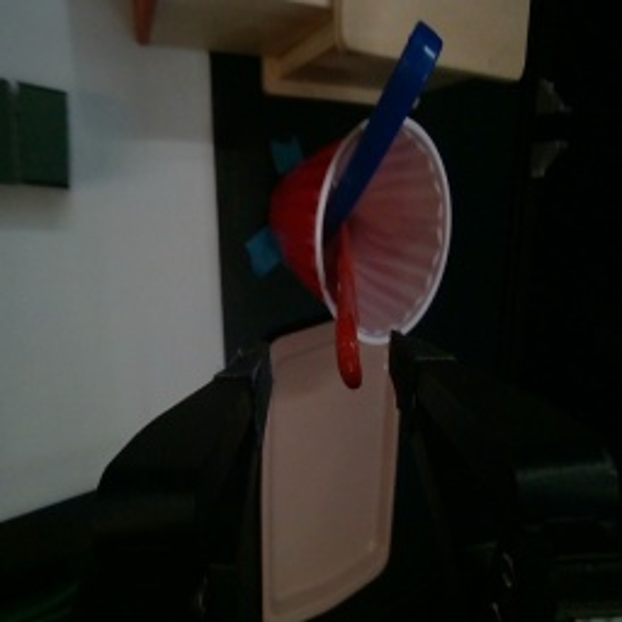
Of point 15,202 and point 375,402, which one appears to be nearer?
point 15,202

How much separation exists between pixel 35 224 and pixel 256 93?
0.470 ft

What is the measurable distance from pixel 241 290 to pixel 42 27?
0.152 m

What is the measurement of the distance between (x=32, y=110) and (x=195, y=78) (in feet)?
0.300

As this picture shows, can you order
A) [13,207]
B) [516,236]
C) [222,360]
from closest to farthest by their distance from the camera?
[13,207] → [222,360] → [516,236]

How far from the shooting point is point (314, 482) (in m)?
0.338

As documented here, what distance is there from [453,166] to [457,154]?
0.033ft

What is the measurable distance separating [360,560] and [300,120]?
0.318 m

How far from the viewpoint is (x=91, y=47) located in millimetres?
199

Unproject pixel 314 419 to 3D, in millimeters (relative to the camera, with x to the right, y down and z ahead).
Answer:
(1, 69, 326)

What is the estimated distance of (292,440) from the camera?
1.041ft

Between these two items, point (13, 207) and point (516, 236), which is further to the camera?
point (516, 236)

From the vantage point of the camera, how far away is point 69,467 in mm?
229

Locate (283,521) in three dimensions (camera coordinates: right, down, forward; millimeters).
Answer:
(-26, 136, 328)

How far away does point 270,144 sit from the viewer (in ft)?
0.866

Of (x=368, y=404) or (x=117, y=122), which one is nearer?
(x=117, y=122)

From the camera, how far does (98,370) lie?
0.231 metres

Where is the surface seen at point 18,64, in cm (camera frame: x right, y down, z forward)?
(-14.7, -9.2, 18.7)

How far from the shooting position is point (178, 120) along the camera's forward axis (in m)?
0.228

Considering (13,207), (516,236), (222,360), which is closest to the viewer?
(13,207)

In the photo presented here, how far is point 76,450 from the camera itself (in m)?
0.230

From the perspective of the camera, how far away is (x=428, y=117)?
1.113 feet

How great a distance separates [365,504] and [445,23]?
314 mm
